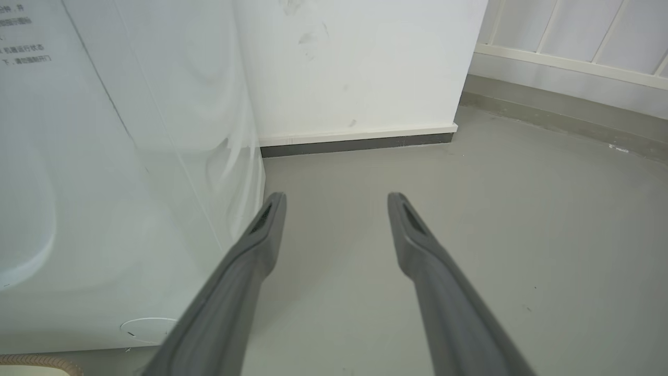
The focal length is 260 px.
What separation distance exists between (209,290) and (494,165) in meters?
0.981

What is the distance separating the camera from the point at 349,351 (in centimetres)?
44.0

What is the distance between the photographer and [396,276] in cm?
54.8

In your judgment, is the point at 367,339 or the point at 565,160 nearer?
the point at 367,339

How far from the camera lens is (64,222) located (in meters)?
0.222

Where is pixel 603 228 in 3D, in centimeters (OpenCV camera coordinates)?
(71.3, 11.6, 63.5)

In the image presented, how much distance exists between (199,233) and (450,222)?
1.951ft

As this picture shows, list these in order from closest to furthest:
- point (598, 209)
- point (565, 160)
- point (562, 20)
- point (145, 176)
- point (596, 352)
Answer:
1. point (145, 176)
2. point (596, 352)
3. point (598, 209)
4. point (565, 160)
5. point (562, 20)

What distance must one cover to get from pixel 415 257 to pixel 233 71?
56.5 centimetres

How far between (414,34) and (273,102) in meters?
0.457

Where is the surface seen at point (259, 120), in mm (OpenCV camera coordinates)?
(-235, -209, 826)

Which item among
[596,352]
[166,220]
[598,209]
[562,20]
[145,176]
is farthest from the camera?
[562,20]

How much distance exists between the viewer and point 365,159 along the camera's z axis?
2.910 feet

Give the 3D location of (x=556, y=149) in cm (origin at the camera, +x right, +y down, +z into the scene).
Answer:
(83.4, -13.4, 92.3)

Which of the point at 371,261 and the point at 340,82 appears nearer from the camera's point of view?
the point at 371,261

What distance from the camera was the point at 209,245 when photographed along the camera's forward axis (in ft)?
1.047

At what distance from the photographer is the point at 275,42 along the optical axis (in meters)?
0.698

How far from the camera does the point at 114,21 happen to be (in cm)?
17.5

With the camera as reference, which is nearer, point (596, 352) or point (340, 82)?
point (596, 352)

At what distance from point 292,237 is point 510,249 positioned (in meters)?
0.523

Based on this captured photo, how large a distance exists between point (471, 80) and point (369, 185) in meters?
0.946

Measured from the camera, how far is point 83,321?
336mm

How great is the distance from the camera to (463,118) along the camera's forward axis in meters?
1.111
